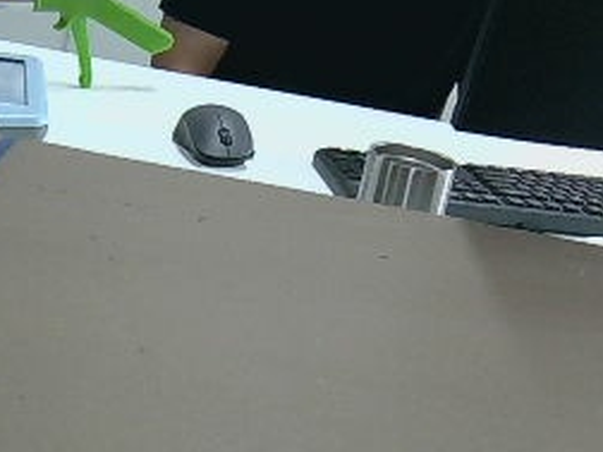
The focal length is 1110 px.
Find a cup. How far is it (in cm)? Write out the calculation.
Pixel: (400, 178)
Endpoints: (365, 168), (449, 185)
Size in the image = sqrt((449 - 365)^2 + (185 - 168)^2) = 86 px
True size ≈ 5.4 cm
Depth = focal length * true size / size in the image = 1110 * 5.4 / 86 = 69.7 cm
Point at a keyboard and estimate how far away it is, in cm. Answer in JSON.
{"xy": [491, 194], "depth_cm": 101.5}
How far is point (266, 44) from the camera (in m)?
1.466
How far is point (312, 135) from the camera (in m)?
1.175
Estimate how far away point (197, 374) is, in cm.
43.9
